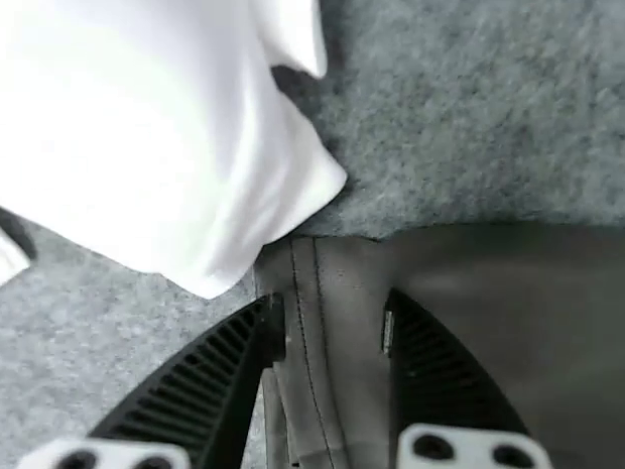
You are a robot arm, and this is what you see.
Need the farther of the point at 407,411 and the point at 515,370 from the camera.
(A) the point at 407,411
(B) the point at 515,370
(B)
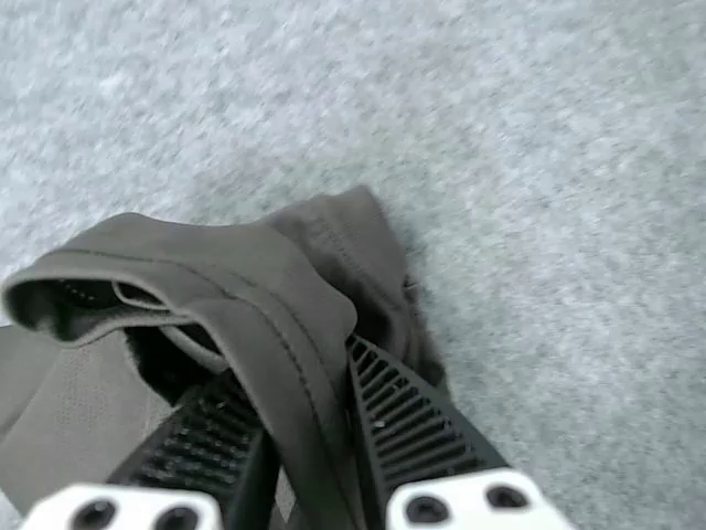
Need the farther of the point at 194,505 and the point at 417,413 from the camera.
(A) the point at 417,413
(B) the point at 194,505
(A)
